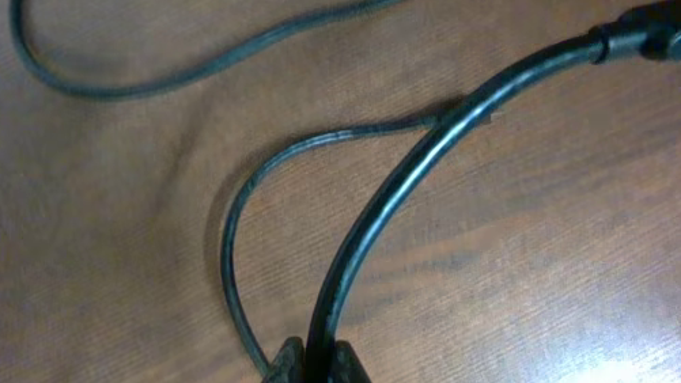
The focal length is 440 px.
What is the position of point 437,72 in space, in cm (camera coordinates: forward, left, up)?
(21.8, -4.7, 5.8)

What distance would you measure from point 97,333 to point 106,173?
77 mm

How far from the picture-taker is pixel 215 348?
19.5cm

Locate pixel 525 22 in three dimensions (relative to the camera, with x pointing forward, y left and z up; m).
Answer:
(0.221, -0.091, 0.083)

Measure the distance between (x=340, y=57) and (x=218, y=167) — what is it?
0.269 ft

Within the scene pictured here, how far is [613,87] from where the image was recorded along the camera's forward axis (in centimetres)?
21.2

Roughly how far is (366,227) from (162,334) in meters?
0.153

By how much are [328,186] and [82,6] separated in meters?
0.171

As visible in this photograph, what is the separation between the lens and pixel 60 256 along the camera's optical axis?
0.208 metres

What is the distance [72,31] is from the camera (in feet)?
0.768

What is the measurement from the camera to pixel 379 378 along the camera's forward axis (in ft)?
0.621

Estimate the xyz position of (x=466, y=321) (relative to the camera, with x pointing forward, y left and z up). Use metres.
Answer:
(0.193, -0.055, -0.057)

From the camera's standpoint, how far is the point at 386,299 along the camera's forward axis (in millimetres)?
196

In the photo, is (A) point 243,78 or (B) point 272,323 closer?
(B) point 272,323

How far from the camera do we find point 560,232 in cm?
19.9

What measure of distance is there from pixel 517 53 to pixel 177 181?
0.580 ft

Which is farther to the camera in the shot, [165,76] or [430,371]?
[165,76]

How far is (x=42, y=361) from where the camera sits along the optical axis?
0.648 feet

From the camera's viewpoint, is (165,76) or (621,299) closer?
(621,299)

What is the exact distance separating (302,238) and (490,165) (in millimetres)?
93

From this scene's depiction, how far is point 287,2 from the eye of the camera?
23.1 cm
